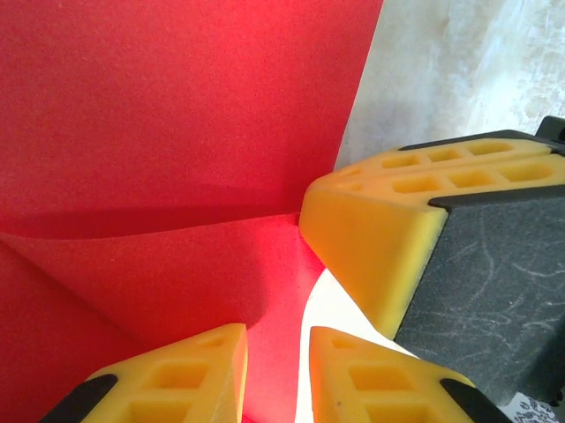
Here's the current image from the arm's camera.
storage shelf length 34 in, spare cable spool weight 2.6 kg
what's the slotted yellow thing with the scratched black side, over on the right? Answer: It looks like the finger of another gripper.
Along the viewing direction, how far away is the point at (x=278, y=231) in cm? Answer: 10.5
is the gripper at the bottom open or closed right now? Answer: It's open, with a gap between the tips.
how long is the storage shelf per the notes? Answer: 34 in
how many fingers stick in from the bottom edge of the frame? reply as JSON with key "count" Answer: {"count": 2}
